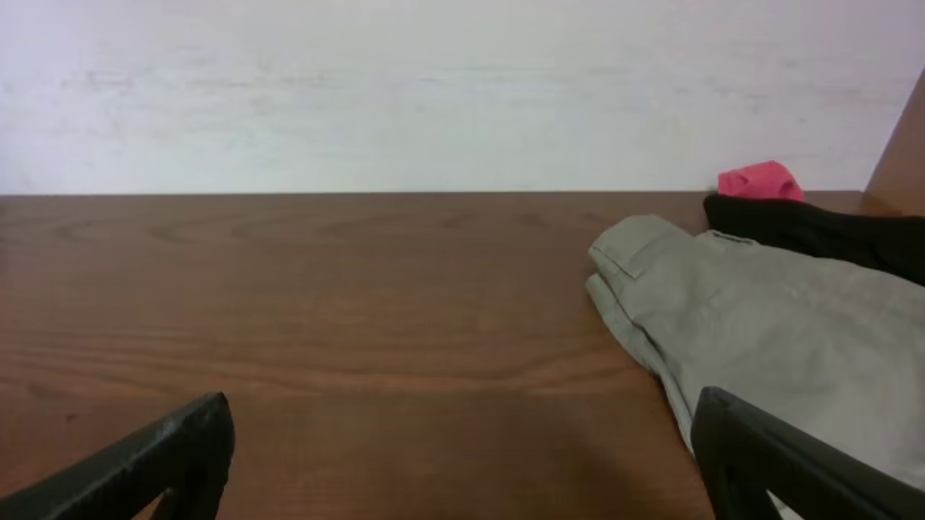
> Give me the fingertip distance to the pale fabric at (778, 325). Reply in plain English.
Measured at the fingertips, my distance to the pale fabric is 31.1 cm.
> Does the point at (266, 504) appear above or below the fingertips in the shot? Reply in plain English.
In the shot, the point at (266, 504) is below the fingertips.
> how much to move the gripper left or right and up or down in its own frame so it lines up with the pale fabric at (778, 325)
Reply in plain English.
The in-plane displacement from the gripper axis to the pale fabric at (778, 325) amounts to 21.6 cm right and 10.2 cm down.
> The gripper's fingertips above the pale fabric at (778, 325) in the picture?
No.
